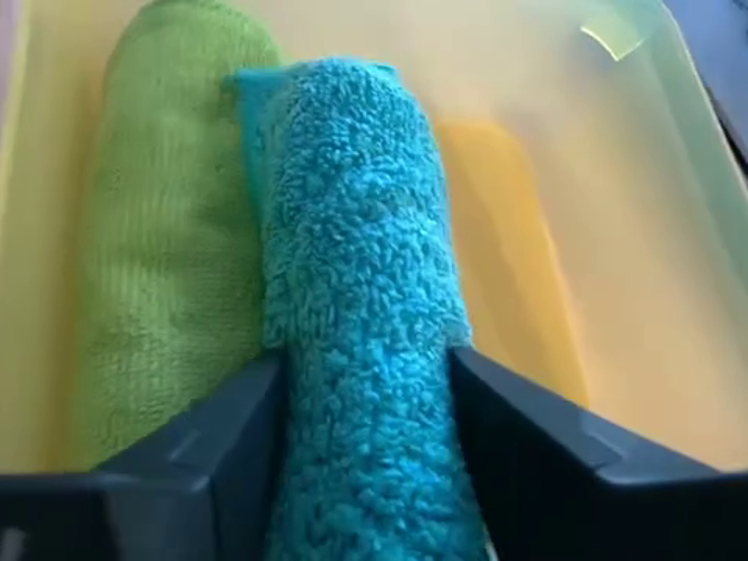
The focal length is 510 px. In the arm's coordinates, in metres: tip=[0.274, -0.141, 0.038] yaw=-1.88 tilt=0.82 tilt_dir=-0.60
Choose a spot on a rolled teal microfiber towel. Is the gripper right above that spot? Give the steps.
Rolled teal microfiber towel: at (354, 265)
Where the gripper would land: (367, 368)
Offset right in the picture ≈ -0.010 m
Offset up in the picture ≈ 0.015 m
Picture right, in the arm's axes = (cos(yaw), sin(yaw)) = (cos(-1.88), sin(-1.88)) = (-0.304, -0.953)
Picture up, in the arm's axes = (-sin(yaw), cos(yaw)) = (0.953, -0.304)
Move = offset right × picture right + offset up × picture up = -0.010 × (-0.304, -0.953) + 0.015 × (0.953, -0.304) = (0.017, 0.005) m
Target = tip + move = (0.274, -0.141) + (0.017, 0.005) = (0.291, -0.136) m
Length of the move = √(0.017² + 0.005²) = 0.018 m
Lined up (within 0.02 m)? 0.018 < 0.02, so yes
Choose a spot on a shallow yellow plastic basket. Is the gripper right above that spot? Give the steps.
Shallow yellow plastic basket: at (658, 234)
Where the gripper would land: (367, 368)
Offset right in the picture ≈ 0.169 m
Offset up in the picture ≈ 0.088 m
Picture right, in the arm's axes = (cos(yaw), sin(yaw)) = (cos(-1.88), sin(-1.88)) = (-0.304, -0.953)
Picture up, in the arm's axes = (-sin(yaw), cos(yaw)) = (0.953, -0.304)
Move = offset right × picture right + offset up × picture up = 0.169 × (-0.304, -0.953) + 0.088 × (0.953, -0.304) = (0.032, -0.188) m
Target = tip + move = (0.274, -0.141) + (0.032, -0.188) = (0.306, -0.329) m
Length of the move = √(0.032² + (-0.188)²) = 0.191 m
Lined up (within 0.02 m)? 0.191 ≥ 0.02, so no
